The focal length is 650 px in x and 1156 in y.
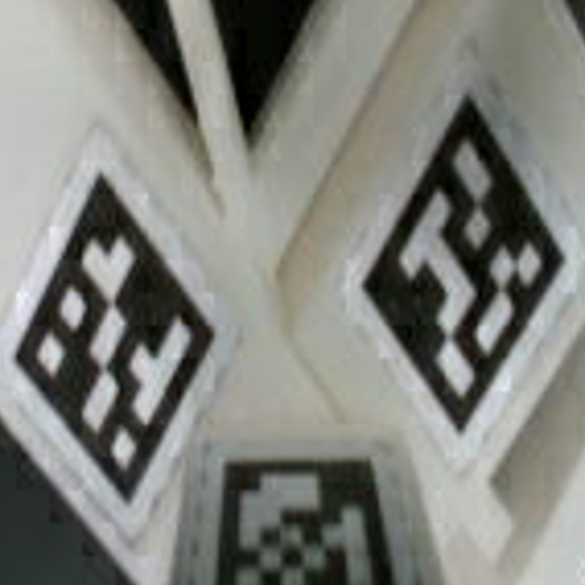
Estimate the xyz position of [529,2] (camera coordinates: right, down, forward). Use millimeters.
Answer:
(30, -21, 86)

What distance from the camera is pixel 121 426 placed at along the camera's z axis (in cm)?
9.1

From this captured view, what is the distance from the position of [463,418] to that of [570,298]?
1.7cm

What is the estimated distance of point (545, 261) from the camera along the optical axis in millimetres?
93

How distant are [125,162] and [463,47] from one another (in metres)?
0.045

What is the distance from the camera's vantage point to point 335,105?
0.312ft

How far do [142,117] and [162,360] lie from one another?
0.063ft

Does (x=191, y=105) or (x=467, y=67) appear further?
(x=191, y=105)

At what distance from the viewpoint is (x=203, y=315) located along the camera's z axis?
9.0 cm

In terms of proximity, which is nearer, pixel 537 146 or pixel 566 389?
pixel 537 146

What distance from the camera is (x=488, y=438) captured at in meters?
0.097

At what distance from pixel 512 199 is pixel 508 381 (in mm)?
15

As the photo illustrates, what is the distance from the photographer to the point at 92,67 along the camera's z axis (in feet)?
0.270

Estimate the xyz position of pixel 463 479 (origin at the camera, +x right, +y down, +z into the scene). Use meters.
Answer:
(0.025, 0.016, 0.098)

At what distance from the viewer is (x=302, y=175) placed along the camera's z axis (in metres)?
0.096

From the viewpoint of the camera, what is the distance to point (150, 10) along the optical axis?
17.5cm

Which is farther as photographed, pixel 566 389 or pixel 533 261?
pixel 566 389

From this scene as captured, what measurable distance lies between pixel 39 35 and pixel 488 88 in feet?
0.191

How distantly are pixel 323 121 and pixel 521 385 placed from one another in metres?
0.036

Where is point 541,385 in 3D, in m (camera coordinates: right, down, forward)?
(0.036, 0.008, 0.097)

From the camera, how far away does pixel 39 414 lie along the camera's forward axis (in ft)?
0.294
